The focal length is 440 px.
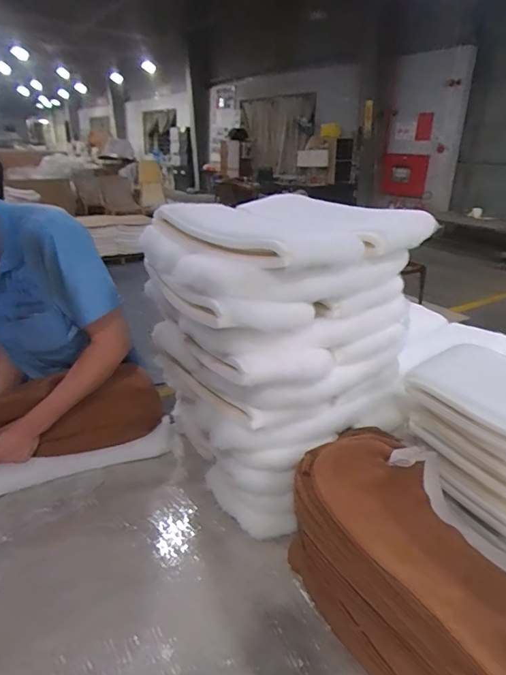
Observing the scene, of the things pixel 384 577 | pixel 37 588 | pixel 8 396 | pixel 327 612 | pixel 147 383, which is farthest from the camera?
pixel 147 383

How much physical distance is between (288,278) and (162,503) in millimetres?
603

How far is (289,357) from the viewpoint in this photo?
0.80m

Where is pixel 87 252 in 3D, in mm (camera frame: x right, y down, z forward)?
(-351, -181, 941)

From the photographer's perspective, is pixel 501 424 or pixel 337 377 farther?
pixel 337 377

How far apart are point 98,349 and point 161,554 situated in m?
0.45

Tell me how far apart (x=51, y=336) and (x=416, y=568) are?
864 millimetres

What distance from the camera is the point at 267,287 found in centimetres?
72.6

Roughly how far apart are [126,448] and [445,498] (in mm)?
740

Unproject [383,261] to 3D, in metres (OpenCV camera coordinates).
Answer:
(0.251, -0.145, 0.852)

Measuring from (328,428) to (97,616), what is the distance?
55.1cm

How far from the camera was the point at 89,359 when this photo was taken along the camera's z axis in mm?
998

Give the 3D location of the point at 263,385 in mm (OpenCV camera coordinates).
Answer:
(19, 84, 780)

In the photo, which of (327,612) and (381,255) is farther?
(381,255)

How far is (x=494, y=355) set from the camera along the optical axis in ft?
2.77

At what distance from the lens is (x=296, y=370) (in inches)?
31.99

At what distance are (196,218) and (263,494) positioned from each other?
0.62m

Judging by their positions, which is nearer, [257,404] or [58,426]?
[257,404]

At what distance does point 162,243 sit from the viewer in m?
0.94

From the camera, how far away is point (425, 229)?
89.4 centimetres

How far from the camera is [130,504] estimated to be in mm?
1004

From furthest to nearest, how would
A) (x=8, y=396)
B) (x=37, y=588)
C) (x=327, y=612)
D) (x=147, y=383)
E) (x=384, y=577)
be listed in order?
(x=147, y=383)
(x=8, y=396)
(x=37, y=588)
(x=327, y=612)
(x=384, y=577)

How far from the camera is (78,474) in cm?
107.3
